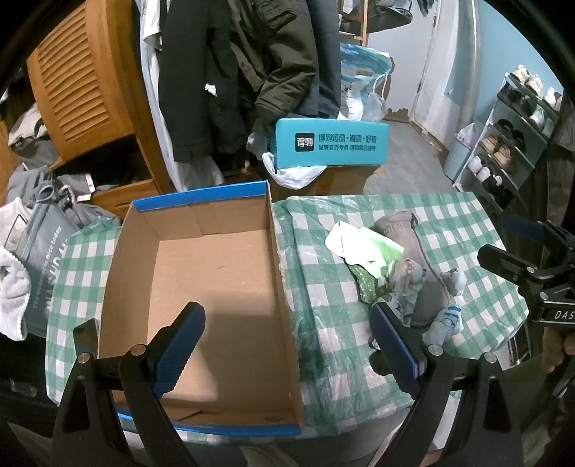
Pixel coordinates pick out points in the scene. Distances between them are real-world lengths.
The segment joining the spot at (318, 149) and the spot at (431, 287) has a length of 42.7 cm.
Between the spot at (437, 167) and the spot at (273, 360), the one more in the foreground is the spot at (273, 360).
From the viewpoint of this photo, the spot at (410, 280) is 28.6 cm away.
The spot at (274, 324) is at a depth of 29.8 cm.
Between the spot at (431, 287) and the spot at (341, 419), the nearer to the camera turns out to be the spot at (341, 419).
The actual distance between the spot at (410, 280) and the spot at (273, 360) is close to 22.7 cm.
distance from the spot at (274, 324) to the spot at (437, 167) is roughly 151.8 cm
